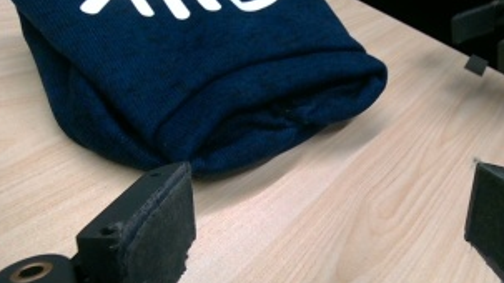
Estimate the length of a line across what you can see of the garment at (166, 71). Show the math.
Real size ≈ 20.2 cm
Opposite edges: (44, 85), (365, 50)
Apparent size = √((365 − 44)² + (85 − 50)²) = 323 px
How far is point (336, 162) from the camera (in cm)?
23.3
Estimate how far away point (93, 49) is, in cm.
18.4
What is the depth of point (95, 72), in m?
0.179
